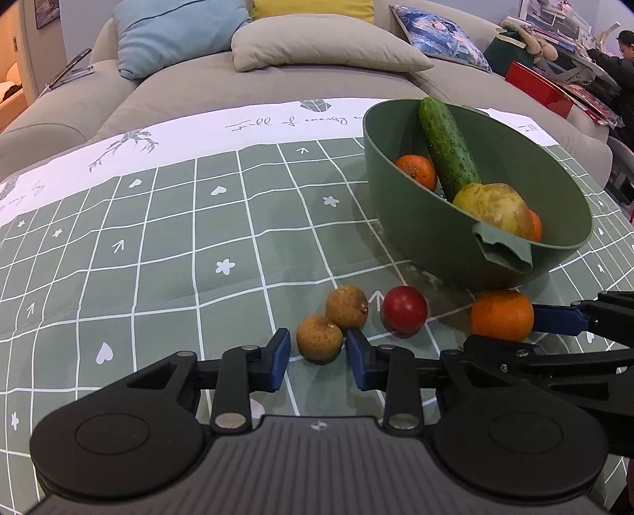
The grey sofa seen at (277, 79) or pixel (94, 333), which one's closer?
pixel (94, 333)
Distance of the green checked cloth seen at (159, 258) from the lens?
207mm
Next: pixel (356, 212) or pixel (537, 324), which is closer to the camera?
pixel (537, 324)
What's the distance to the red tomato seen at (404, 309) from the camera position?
168mm
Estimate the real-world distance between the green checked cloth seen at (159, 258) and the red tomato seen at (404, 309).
182mm
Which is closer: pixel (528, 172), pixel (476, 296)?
pixel (476, 296)
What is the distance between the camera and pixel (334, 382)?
157mm
